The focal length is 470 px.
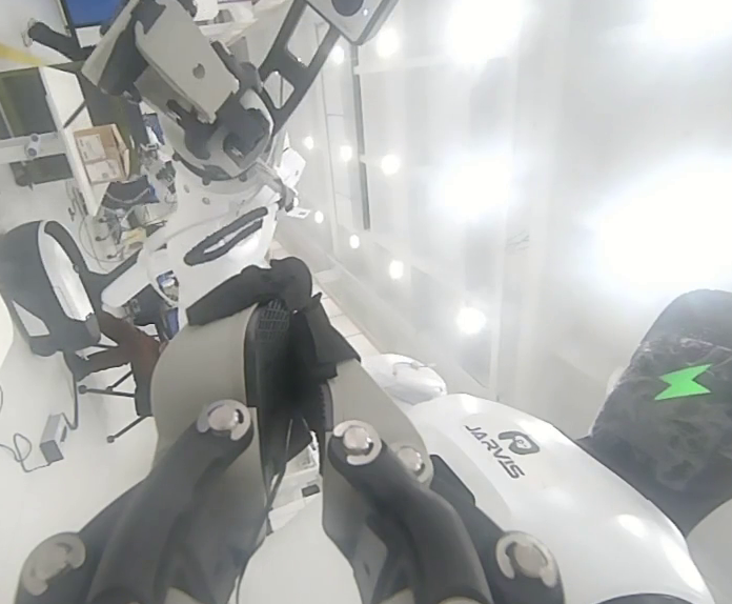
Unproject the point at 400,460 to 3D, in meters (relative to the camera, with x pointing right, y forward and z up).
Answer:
(0.006, 0.088, -0.030)

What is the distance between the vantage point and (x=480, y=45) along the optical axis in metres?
5.100

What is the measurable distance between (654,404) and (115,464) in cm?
365.6

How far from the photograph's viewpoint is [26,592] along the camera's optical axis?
0.200 ft

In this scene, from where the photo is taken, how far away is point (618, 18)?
410.1 cm

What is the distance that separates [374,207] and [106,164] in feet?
17.072

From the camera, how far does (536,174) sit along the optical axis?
16.099ft

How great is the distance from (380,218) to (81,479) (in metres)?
5.303

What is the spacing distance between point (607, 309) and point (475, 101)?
2.508 metres

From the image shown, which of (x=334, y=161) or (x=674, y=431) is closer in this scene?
(x=674, y=431)

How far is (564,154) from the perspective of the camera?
4669 mm

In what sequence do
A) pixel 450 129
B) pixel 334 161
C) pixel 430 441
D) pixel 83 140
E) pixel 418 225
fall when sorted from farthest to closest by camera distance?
pixel 334 161 > pixel 418 225 > pixel 450 129 > pixel 83 140 > pixel 430 441

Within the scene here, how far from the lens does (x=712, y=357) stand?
1.752 feet

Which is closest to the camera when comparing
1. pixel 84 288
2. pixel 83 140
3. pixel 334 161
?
pixel 83 140

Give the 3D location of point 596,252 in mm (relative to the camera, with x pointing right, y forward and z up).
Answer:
(2028, 4620, 432)

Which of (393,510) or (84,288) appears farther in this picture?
(84,288)

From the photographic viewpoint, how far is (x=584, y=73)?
4.391 metres

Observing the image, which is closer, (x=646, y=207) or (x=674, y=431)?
(x=674, y=431)

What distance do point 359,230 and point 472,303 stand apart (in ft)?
7.525

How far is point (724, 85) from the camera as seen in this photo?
3703 mm

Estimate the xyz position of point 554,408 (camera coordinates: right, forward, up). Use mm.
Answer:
(1948, 5301, -1161)

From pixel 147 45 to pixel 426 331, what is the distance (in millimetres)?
6555

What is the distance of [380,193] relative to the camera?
6.832 meters
